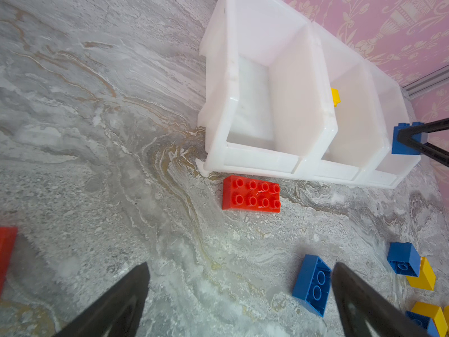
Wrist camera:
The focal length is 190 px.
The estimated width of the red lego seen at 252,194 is 1.2 inches.
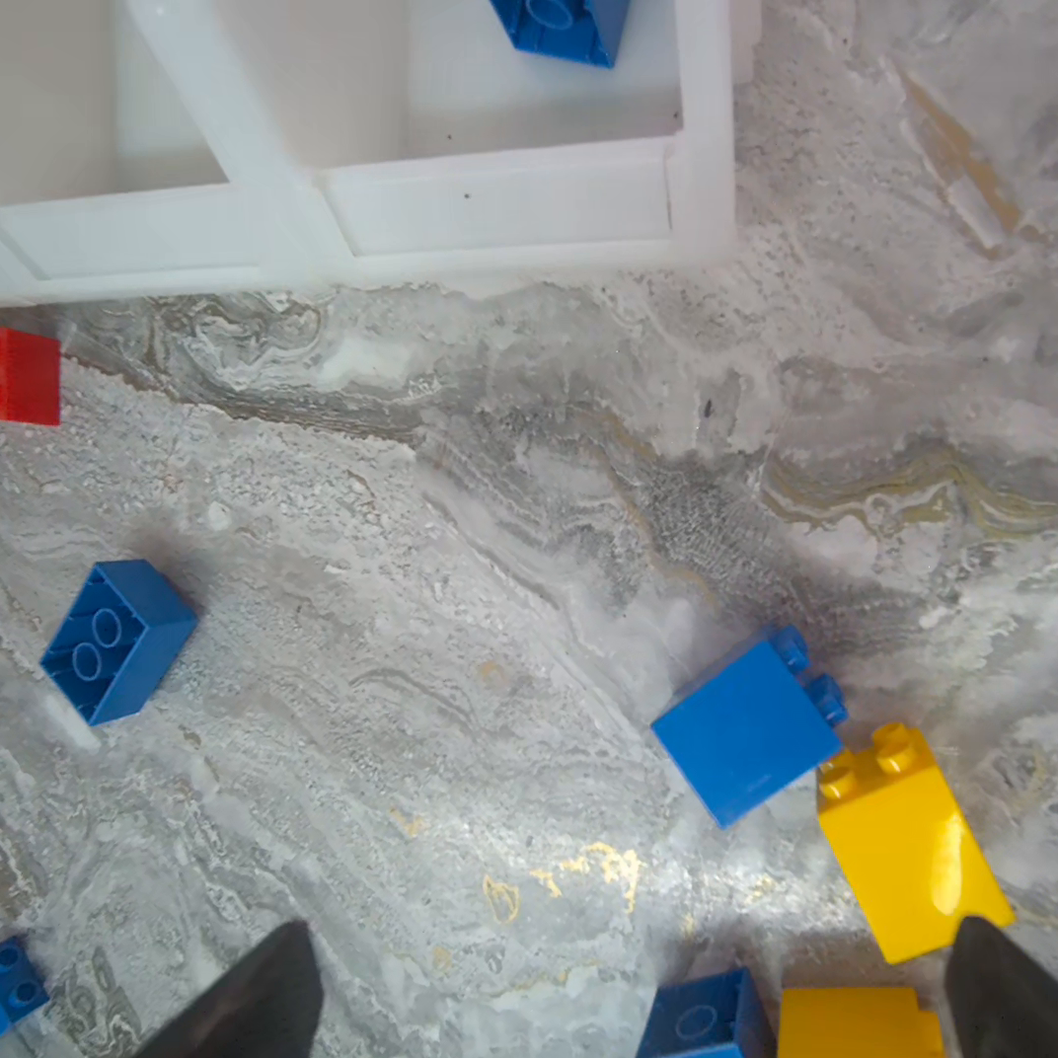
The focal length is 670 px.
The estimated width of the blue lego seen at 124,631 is 1.5 inches.
